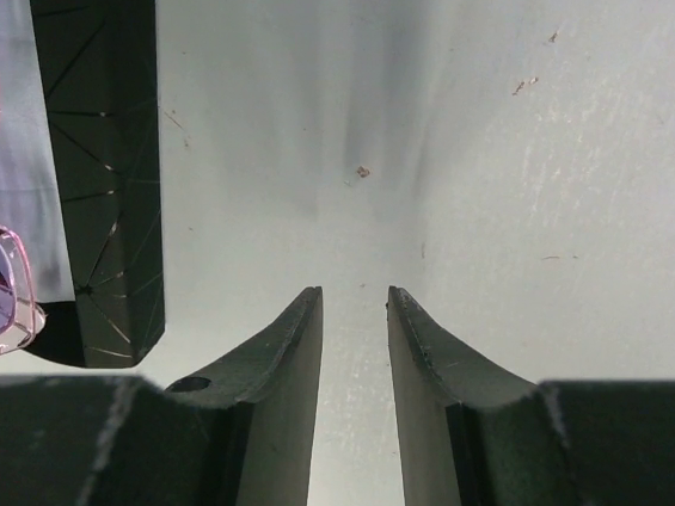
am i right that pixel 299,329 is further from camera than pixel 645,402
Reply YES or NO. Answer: YES.
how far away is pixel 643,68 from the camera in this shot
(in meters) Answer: Approx. 0.129 metres.
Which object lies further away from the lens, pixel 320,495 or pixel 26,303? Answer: Pixel 320,495.
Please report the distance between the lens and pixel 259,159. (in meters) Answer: Approx. 0.168 metres.
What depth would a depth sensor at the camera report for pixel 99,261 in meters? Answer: Approx. 0.165 metres.
